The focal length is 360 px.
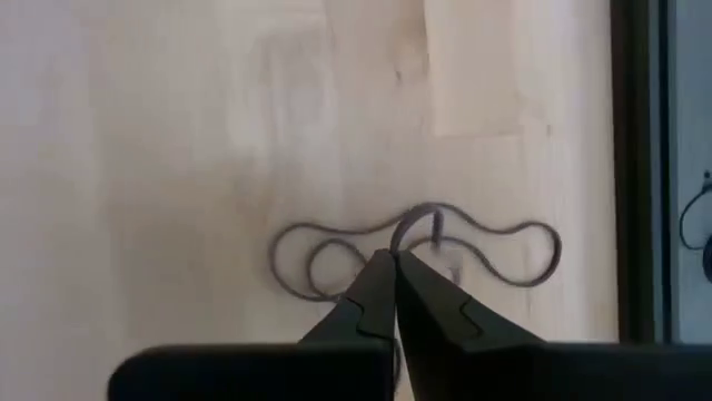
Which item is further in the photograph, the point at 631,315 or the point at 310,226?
the point at 631,315

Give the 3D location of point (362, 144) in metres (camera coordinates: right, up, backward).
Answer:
(0.001, 0.026, -0.158)

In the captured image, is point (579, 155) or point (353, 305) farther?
point (579, 155)

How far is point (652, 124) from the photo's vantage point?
7.26 inches

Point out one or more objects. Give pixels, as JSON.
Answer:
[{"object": "dark rubber band", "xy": [437, 225]}]

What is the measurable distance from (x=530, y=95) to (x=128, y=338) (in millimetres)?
209

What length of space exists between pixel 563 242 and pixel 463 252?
6.1 cm

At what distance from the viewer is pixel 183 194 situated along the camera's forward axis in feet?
0.46

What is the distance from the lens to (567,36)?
0.18 metres

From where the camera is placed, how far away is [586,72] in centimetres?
18.9

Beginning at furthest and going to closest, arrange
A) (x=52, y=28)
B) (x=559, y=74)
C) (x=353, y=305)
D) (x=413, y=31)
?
(x=559, y=74) > (x=413, y=31) > (x=52, y=28) > (x=353, y=305)

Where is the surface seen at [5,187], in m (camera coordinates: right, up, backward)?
(-0.122, 0.005, -0.124)

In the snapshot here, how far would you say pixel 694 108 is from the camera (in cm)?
18.6

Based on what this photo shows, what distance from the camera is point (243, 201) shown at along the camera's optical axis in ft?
0.48

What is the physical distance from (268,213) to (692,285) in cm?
22.7

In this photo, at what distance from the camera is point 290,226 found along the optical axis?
0.15m

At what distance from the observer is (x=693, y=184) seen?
19.2cm

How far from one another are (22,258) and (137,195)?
0.04 m
